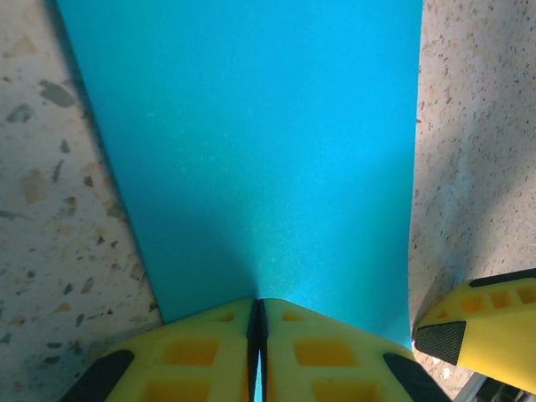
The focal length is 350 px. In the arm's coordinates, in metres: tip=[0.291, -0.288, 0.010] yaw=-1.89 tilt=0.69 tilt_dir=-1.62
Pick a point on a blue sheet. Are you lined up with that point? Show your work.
Blue sheet: pixel (253, 98)
Spot straight below the gripper: (254, 313)
Gap right in the picture ≈ -0.001 m
Gap up in the picture ≈ 0.057 m
Picture right, in the arm's axes = (cos(yaw), sin(yaw)) = (cos(-1.89), sin(-1.89)) = (-0.314, -0.949)
Picture up, in the arm's axes = (-sin(yaw), cos(yaw)) = (0.949, -0.314)
Move = gap right * picture right + gap up * picture up = -0.001 * (-0.314, -0.949) + 0.057 * (0.949, -0.314) = (0.054, -0.017) m
Goal = tip + move = (0.291, -0.288) + (0.054, -0.017) = (0.345, -0.305) m
Distance to move = sqrt(0.054^2 + (-0.017)^2) = 0.057 m
Lined up (within 0.02 m)? 0.057 >= 0.02, so no
